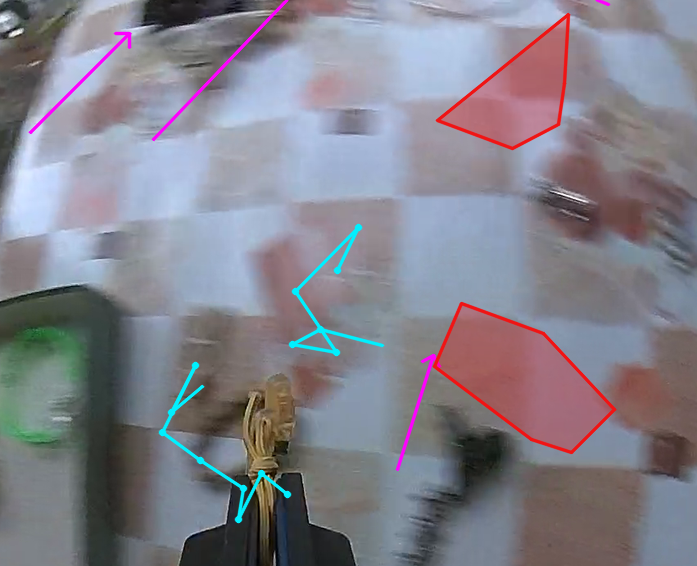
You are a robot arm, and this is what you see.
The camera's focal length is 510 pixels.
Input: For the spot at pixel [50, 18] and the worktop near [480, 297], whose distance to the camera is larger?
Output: the spot at pixel [50, 18]
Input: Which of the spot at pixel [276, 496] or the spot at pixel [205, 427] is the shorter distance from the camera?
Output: The spot at pixel [276, 496] is in front.
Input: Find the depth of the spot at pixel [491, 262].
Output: About 24.7 cm.
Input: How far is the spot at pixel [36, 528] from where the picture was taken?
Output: 25.1 cm from the camera.
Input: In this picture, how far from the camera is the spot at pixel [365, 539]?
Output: Estimated at 21.6 cm.
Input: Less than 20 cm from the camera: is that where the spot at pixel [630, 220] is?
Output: nope
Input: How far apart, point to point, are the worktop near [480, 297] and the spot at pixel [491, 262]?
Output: I get 1.9 cm.
